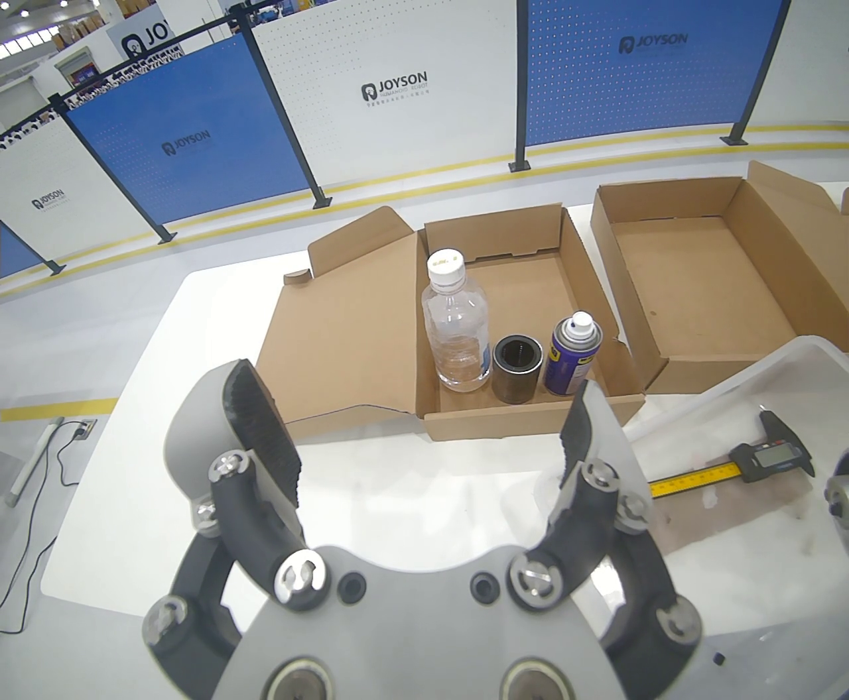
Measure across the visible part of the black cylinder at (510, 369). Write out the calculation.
Real span ≈ 4.7 cm
Edges: (492, 368), (540, 371)
Span in the image = √((540 - 492)² + (371 - 368)²) = 48 px
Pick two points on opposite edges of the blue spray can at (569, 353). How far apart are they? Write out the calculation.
Real span ≈ 4.2 cm
Edges: (550, 344), (591, 363)
Span in the image = √((591 - 550)² + (363 - 344)²) = 45 px
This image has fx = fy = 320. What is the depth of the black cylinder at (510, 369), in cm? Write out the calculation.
Depth = focal length · real span / span in the image = 320 · 4.7 / 48 = 31.3 cm
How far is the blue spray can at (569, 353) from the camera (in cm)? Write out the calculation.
Depth = focal length · real span / span in the image = 320 · 4.2 / 45 = 29.9 cm
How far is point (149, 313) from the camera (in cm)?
204.2
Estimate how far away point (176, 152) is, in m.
2.137
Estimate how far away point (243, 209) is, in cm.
254.1
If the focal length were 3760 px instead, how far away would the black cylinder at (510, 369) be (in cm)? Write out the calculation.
Depth = focal length · real span / span in the image = 3760 · 4.7 / 48 = 368.2 cm
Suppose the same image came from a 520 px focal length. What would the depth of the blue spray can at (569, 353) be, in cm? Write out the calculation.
Depth = focal length · real span / span in the image = 520 · 4.2 / 45 = 48.5 cm
